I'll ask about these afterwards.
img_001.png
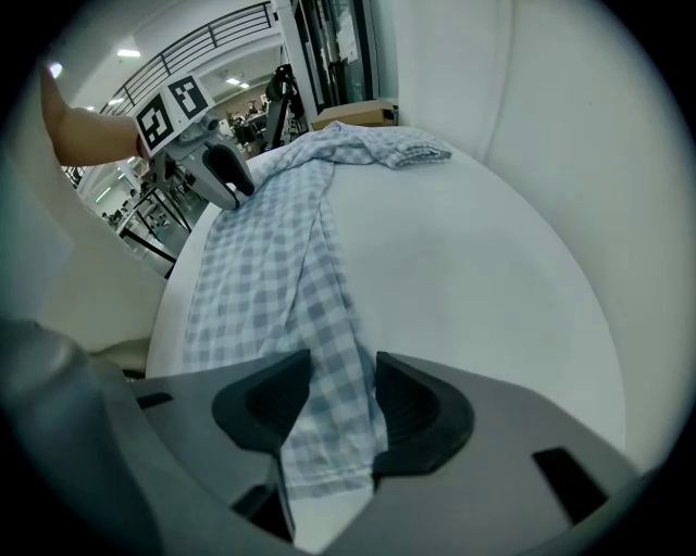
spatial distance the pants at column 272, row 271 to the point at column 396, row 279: 11 cm
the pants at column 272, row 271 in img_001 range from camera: 15 cm
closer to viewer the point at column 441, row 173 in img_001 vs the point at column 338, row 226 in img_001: The point at column 338, row 226 in img_001
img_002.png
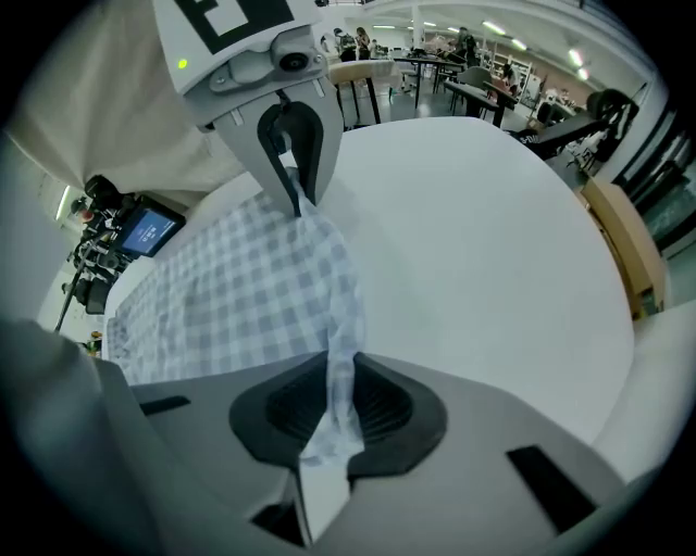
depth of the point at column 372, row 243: 14 cm
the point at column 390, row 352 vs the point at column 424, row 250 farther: The point at column 424, row 250
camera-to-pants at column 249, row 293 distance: 14 cm
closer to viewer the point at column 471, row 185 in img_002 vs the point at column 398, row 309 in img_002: The point at column 398, row 309 in img_002
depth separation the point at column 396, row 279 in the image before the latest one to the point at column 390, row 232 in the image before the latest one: 3 cm
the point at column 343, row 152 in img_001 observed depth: 25 cm
